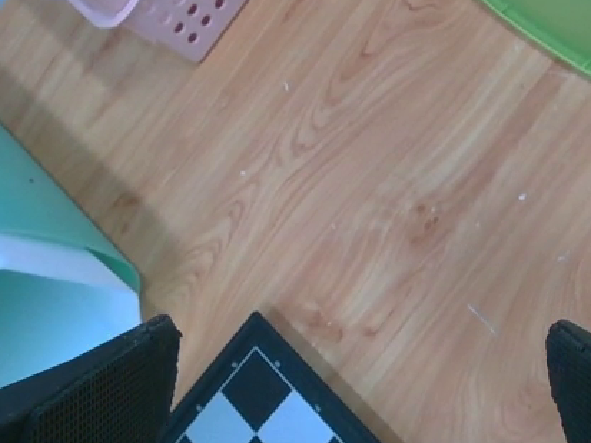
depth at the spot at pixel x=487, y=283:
331 mm
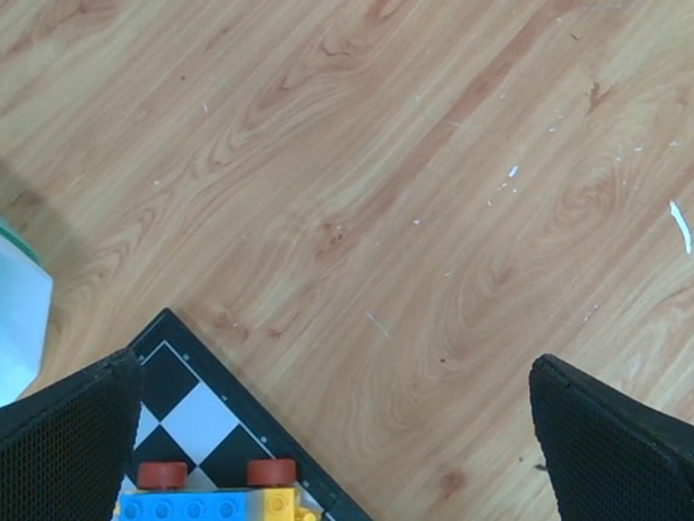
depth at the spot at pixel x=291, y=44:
471 mm
